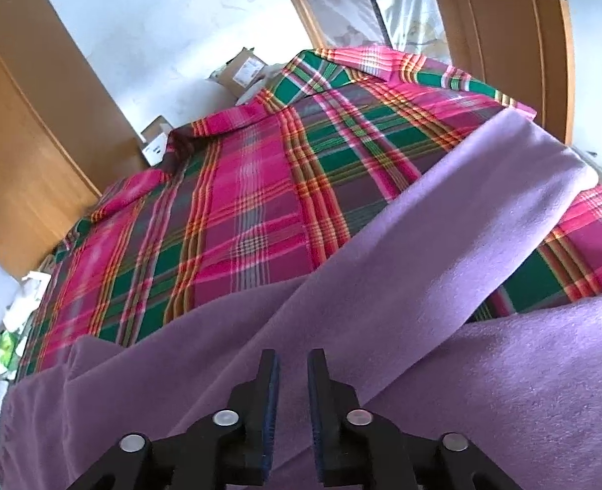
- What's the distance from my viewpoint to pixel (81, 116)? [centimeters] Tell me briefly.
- Seen from the camera, pixel (81, 116) lies at a depth of 93.4 cm.
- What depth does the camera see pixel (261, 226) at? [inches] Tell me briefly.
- Along the camera's viewing axis, pixel (261, 226) is 10.7 in out.
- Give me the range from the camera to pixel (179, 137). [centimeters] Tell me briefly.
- Relative to the camera, pixel (179, 137) sits at a depth of 46.8 cm.
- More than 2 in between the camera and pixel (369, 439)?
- yes
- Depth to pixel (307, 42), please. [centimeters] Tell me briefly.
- From where the picture was taken, pixel (307, 42) is about 120.1 cm away.
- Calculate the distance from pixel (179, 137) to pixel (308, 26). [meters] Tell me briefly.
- The distance from pixel (179, 137) to pixel (308, 26) is 1.087 m.
